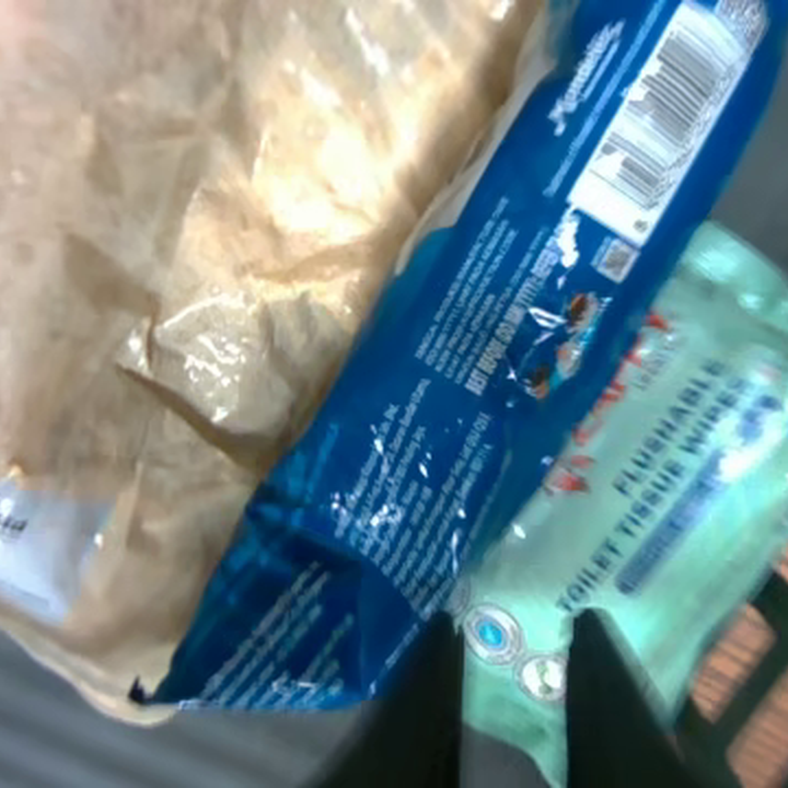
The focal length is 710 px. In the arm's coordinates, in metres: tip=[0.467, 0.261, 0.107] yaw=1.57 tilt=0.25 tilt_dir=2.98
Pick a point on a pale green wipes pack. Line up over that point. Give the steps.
Pale green wipes pack: pixel (747, 423)
Where the gripper would land: (489, 520)
Gap right in the picture ~ 0.052 m
Gap up in the picture ~ 0.018 m
Picture right, in the arm's axes = (cos(yaw), sin(yaw)) = (cos(1.57), sin(1.57)) = (0.001, 1.000)
Picture up, in the arm's axes = (-sin(yaw), cos(yaw)) = (-1.000, 0.001)
Move = gap right * picture right + gap up * picture up = 0.052 * (0.001, 1.000) + 0.018 * (-1.000, 0.001) = (-0.018, 0.052) m
New position = tip + move = (0.467, 0.261) + (-0.018, 0.052) = (0.449, 0.313) m
Distance to move = sqrt((-0.018)**2 + 0.052**2) = 0.055 m
Lined up to begin with (within 0.02 m)? 0.055 >= 0.02, so no
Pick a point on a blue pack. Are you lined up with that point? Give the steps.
Blue pack: pixel (508, 316)
Where the gripper would land: (489, 520)
Gap right in the picture ~ 0.003 m
Gap up in the picture ~ 0.040 m
Picture right, in the arm's axes = (cos(yaw), sin(yaw)) = (cos(1.57), sin(1.57)) = (0.001, 1.000)
Picture up, in the arm's axes = (-sin(yaw), cos(yaw)) = (-1.000, 0.001)
Move = gap right * picture right + gap up * picture up = 0.003 * (0.001, 1.000) + 0.040 * (-1.000, 0.001) = (-0.040, 0.003) m
New position = tip + move = (0.467, 0.261) + (-0.040, 0.003) = (0.427, 0.264) m
Distance to move = sqrt((-0.040)**2 + 0.003**2) = 0.040 m
Lined up (within 0.02 m)? 0.040 >= 0.02, so no
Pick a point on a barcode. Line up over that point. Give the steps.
Barcode: pixel (679, 95)
Where the gripper would land: (489, 520)
Gap right in the picture ~ 0.032 m
Gap up in the picture ~ 0.079 m
Picture right, in the arm's axes = (cos(yaw), sin(yaw)) = (cos(1.57), sin(1.57)) = (0.001, 1.000)
Picture up, in the arm's axes = (-sin(yaw), cos(yaw)) = (-1.000, 0.001)
Move = gap right * picture right + gap up * picture up = 0.032 * (0.001, 1.000) + 0.079 * (-1.000, 0.001) = (-0.079, 0.032) m
New position = tip + move = (0.467, 0.261) + (-0.079, 0.032) = (0.388, 0.293) m
Distance to move = sqrt((-0.079)**2 + 0.032**2) = 0.085 m
Lined up to begin with (within 0.02 m)? 0.085 >= 0.02, so no
